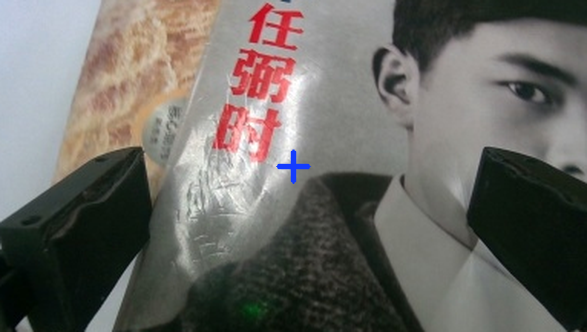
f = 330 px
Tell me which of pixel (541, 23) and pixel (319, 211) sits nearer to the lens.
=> pixel (319, 211)
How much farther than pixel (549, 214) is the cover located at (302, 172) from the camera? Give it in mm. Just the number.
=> 21
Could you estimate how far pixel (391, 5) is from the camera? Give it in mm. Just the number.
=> 107
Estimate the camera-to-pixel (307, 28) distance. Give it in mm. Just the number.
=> 103
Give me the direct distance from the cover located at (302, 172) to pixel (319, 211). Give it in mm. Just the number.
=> 11
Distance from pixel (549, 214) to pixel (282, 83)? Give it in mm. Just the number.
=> 70
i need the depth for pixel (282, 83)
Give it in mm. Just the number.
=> 95
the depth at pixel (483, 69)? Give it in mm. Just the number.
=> 105
